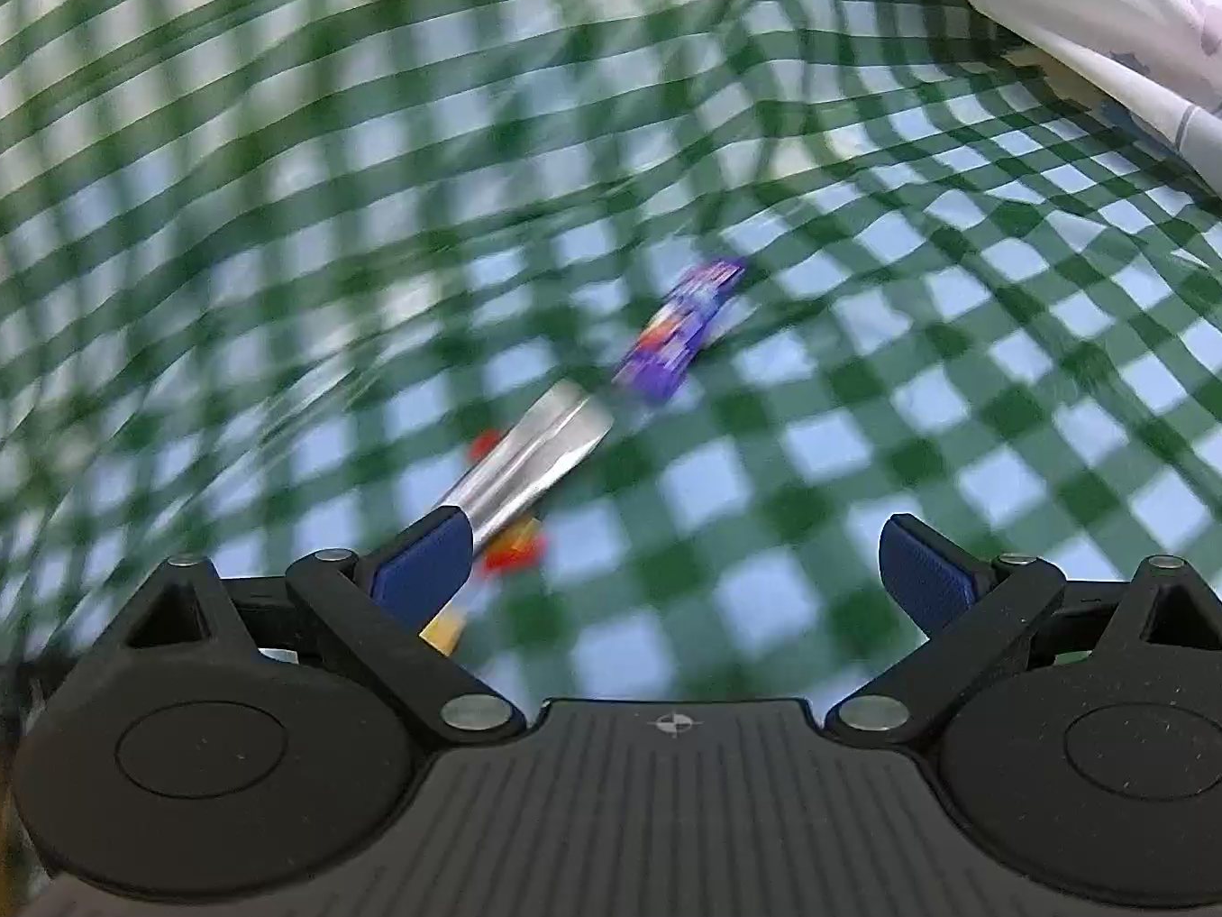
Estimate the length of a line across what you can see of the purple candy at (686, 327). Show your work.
Physical span ≈ 2.7 cm
Endpoints: (658, 310), (706, 339)
Apparent span = √((706 − 658)² + (339 − 310)²) = 56 px
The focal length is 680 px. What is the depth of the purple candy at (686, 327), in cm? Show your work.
Depth = focal length × physical span / apparent span = 680 × 2.7 / 56 = 32.8 cm
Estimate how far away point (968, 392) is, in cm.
29.9
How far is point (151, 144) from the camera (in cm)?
33.4
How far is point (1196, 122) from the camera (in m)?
0.344
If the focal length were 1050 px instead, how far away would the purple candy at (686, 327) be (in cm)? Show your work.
Depth = focal length × physical span / apparent span = 1050 × 2.7 / 56 = 50.6 cm
